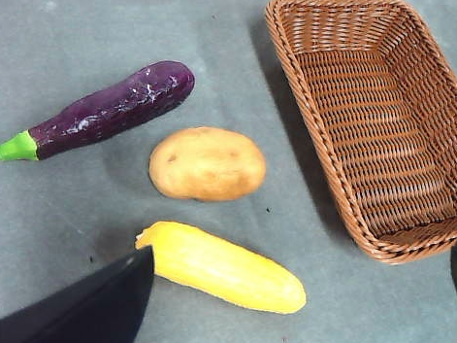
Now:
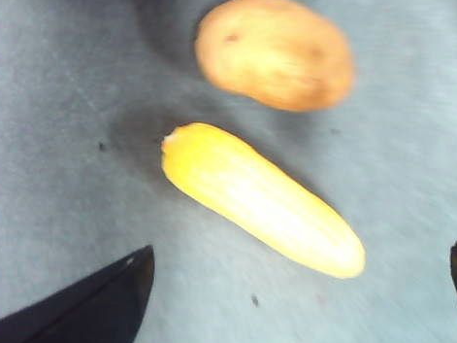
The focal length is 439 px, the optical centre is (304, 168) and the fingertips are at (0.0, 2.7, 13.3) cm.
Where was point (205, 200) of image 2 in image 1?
[172, 274]
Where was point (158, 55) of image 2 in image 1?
[124, 187]
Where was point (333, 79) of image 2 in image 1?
[250, 168]
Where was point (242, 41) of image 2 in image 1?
[179, 159]
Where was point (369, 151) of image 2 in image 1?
[297, 218]
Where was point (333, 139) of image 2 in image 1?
[267, 215]
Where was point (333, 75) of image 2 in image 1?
[249, 165]
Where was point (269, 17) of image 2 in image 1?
[194, 138]
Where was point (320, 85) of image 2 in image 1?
[241, 174]
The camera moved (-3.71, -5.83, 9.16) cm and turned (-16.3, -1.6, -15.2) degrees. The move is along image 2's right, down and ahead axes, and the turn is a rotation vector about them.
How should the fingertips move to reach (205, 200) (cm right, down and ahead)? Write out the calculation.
Same point in image 1: (172, 274)
Lens distortion: small
Without the rotation = (172, 274) rotated by (16.3, 1.6, 15.2) degrees = (181, 113)
Disparity in y = 113 - 200 = -87 px
Pixels from centre = 113 - 168 = -55 px
Depth = (focal length * move down - pixels from centre * move ahead) / disparity = (439 * (-5.83) - (-55) * 9.16) / (-87) = (-2559.37 - (-503.8)) / (-87) = -2055.57 / (-87) = 23.6 cm
Right of the camera = (x - centre x) * depth / focal length = (205 - 304) * 23.6 / 439 = -5.3 cm
Down from the camera = (y - centre y) * depth / focal length = (200 - 168) * 23.6 / 439 = 1.7 cm
Offset = (right, down, depth) - fingertips = (-5.3, 1.7, 23.6) - (0.0, 2.7, 13.3) = (-5.3, -1.0, 10.3) cm
Would the fingertips close on that exact spot? no
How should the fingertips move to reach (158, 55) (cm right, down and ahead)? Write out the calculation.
Same point in image 1: (124, 187)
Lens distortion: small
Without the rotation = (124, 187) rotated by (16.3, 1.6, 15.2) degrees = (149, 13)
Disparity in y = 13 - 55 = -42 px
Pixels from centre = 13 - 168 = -155 px
Depth = (focal length * move down - pixels from centre * move ahead) / disparity = (439 * (-5.83) - (-155) * 9.16) / (-42) = (-2559.37 - (-1419.8)) / (-42) = -1139.57 / (-42) = 27.1 cm
Right of the camera = (x - centre x) * depth / focal length = (158 - 304) * 27.1 / 439 = -9.0 cm
Down from the camera = (y - centre y) * depth / focal length = (55 - 168) * 27.1 / 439 = -7.0 cm
Offset = (right, down, depth) - fingertips = (-9.0, -7.0, 27.1) - (0.0, 2.7, 13.3) = (-9.0, -9.7, 13.8) cm
Would the fingertips close on that exact spot? no
